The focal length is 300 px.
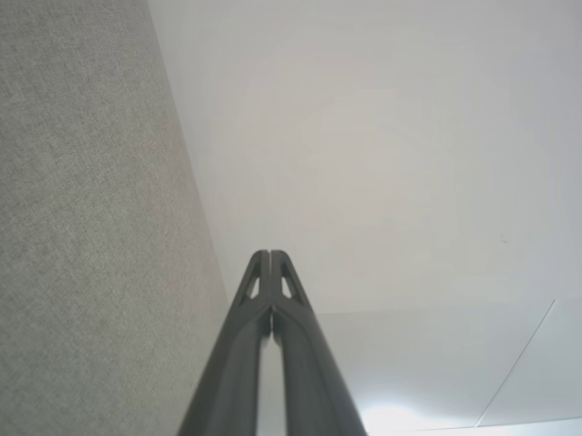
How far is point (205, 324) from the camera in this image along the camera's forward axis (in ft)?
1.283

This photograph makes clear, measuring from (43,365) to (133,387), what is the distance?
0.308 ft

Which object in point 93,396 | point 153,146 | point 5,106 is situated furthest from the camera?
point 153,146

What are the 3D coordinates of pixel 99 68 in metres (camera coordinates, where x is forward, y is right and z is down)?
(0.207, -0.143, -0.112)

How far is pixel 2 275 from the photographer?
13.1 cm

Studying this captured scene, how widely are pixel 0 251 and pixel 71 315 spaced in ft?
0.193

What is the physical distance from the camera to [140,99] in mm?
268

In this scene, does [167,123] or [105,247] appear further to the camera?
[167,123]

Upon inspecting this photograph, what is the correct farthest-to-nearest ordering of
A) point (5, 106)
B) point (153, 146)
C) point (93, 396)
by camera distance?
point (153, 146)
point (93, 396)
point (5, 106)

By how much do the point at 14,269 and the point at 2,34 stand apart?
12.0cm

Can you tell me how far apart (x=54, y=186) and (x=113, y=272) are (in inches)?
2.94

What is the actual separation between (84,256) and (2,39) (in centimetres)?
12.6

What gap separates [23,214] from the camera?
0.143 metres

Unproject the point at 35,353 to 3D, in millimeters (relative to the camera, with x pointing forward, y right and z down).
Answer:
(147, -134, 72)

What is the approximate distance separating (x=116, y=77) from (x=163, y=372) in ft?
0.870

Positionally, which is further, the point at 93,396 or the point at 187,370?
the point at 187,370

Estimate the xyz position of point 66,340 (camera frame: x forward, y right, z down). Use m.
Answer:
(0.167, -0.132, 0.073)

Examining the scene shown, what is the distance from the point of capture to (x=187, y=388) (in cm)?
31.9

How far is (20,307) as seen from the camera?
0.140 m

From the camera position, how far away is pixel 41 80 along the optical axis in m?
0.156

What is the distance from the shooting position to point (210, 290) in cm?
43.3

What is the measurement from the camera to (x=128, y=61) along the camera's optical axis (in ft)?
0.827

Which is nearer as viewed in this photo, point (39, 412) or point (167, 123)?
point (39, 412)
